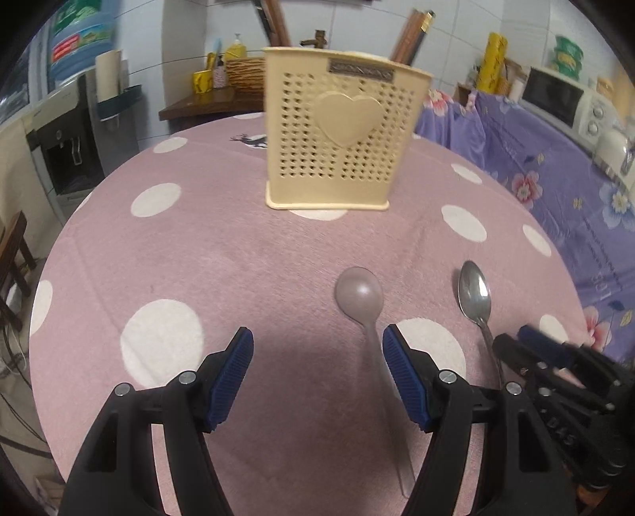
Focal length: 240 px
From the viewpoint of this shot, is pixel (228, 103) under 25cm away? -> no
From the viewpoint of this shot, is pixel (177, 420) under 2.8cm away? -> no
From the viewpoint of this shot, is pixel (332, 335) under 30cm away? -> yes
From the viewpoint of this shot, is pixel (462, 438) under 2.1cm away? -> no
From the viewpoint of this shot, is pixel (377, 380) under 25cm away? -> yes
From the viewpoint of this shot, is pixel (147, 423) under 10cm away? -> yes
